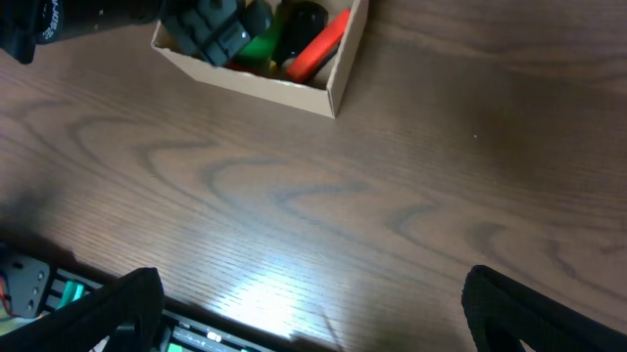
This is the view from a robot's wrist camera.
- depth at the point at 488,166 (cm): 35.9
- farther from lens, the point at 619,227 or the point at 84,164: point at 84,164
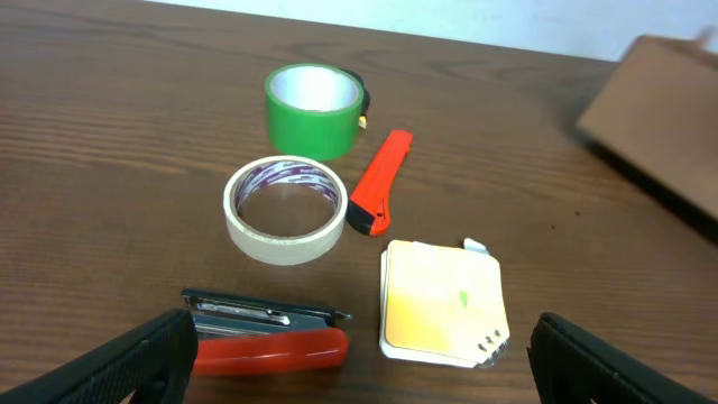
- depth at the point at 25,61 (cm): 39.0
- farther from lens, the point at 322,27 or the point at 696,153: point at 322,27
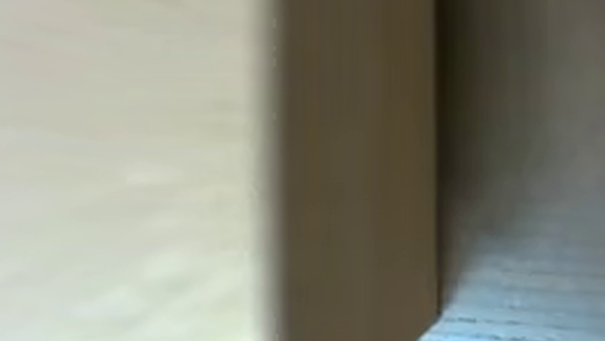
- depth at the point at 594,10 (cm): 19.7
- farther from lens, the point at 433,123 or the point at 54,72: point at 433,123
